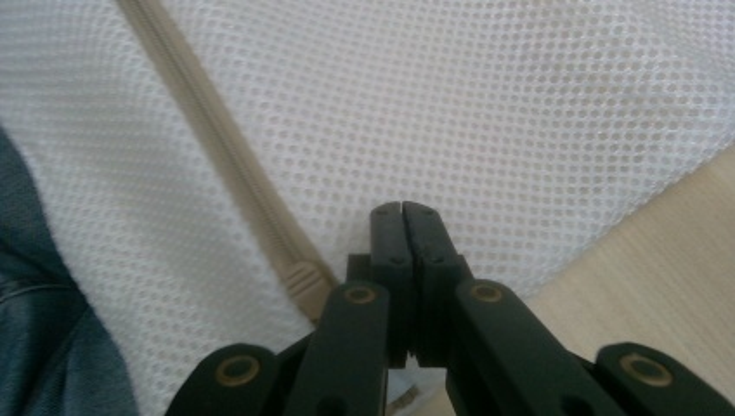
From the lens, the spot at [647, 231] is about 0.128 meters away.
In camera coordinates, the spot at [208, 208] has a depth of 0.102 meters.
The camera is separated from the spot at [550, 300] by 0.109 meters.
